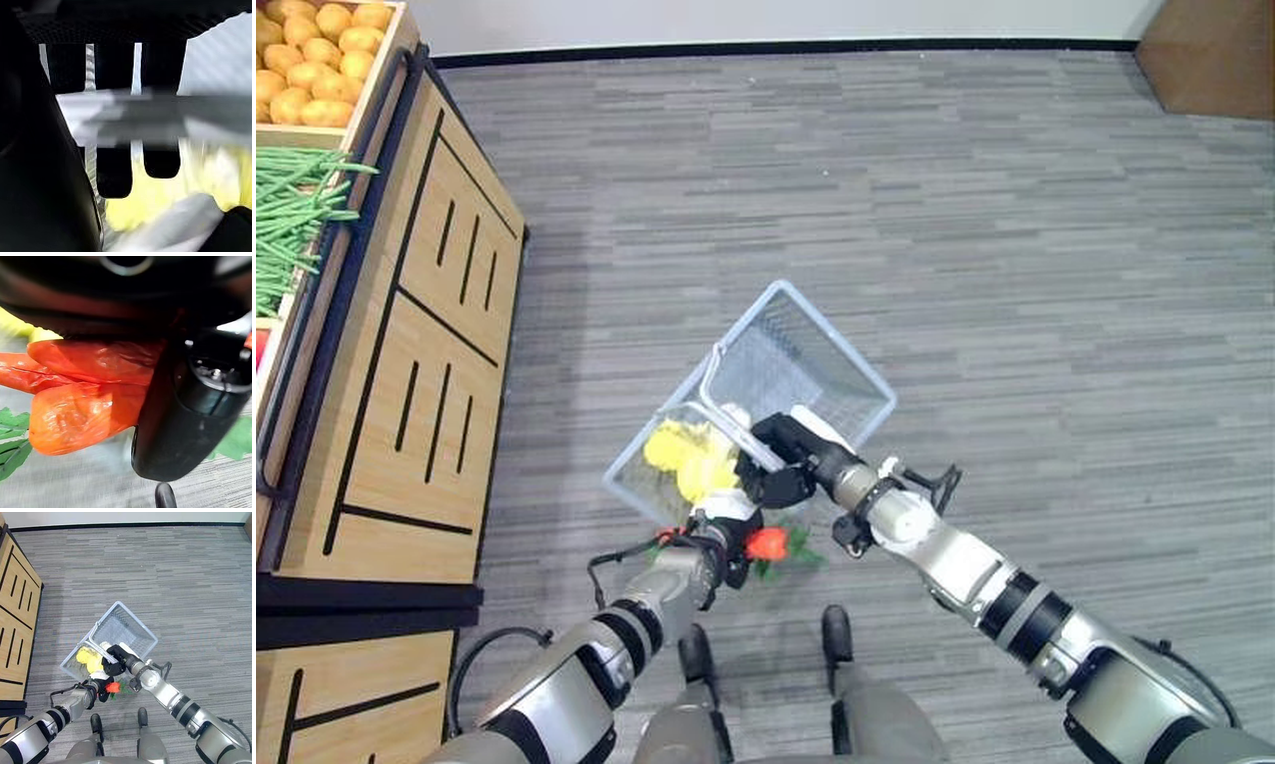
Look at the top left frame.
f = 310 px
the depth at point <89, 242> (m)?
about 0.084 metres
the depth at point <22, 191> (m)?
about 0.060 metres
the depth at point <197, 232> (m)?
about 0.147 metres
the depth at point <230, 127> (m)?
about 0.132 metres
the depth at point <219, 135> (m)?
about 0.131 metres
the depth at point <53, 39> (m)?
about 0.079 metres
